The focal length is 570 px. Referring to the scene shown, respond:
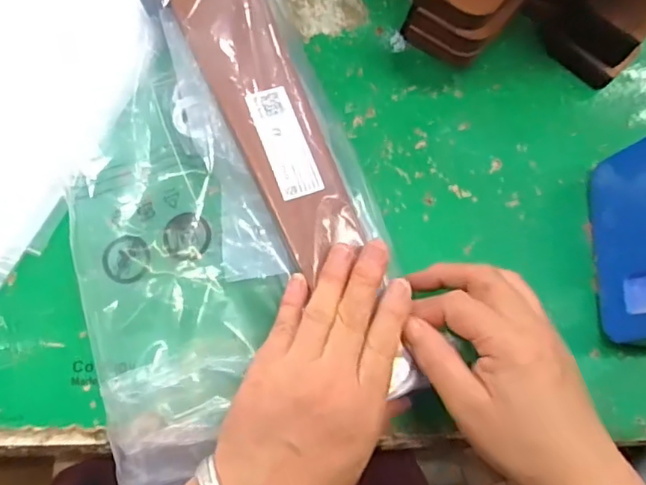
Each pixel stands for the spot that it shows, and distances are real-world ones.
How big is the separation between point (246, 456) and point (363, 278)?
0.120 metres

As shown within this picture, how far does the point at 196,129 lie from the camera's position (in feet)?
1.340

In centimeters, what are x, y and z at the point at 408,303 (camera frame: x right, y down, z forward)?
(4.9, 3.5, 35.2)

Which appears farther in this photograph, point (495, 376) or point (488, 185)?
point (488, 185)

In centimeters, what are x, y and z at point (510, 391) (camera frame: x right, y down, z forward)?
(9.3, 7.5, 31.2)

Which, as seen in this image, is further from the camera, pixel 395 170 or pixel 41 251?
pixel 395 170

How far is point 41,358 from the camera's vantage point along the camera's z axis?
35.8cm

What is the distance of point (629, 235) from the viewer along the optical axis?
0.422 m

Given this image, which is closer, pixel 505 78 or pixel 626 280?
pixel 626 280

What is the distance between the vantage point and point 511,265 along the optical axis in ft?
1.441

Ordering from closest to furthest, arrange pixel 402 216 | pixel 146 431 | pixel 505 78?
pixel 146 431, pixel 402 216, pixel 505 78

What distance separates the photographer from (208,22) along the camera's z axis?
1.331 feet

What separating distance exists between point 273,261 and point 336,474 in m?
0.132

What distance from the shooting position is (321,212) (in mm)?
367

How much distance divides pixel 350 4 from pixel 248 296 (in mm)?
261

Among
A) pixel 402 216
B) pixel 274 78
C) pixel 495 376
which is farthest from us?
pixel 402 216

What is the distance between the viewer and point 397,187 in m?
0.438

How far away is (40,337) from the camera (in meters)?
0.362

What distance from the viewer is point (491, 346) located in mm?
322

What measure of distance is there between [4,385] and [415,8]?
37.2 centimetres

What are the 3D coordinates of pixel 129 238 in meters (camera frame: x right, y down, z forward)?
(-0.136, -0.003, 0.388)

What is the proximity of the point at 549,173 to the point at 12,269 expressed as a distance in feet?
1.308

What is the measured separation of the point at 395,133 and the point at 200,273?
18.6cm
